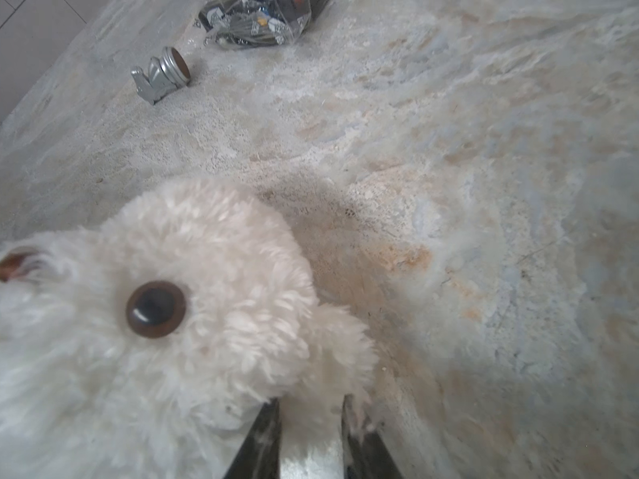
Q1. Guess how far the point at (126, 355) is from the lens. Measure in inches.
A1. 3.0 inches

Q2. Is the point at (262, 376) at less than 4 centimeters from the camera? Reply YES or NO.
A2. NO

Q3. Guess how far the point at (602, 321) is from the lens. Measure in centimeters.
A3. 11.4 centimeters

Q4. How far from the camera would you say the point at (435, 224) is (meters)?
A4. 0.147 meters

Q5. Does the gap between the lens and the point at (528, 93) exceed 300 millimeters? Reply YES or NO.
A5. NO

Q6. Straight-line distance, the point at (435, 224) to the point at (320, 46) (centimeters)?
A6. 16.7 centimeters

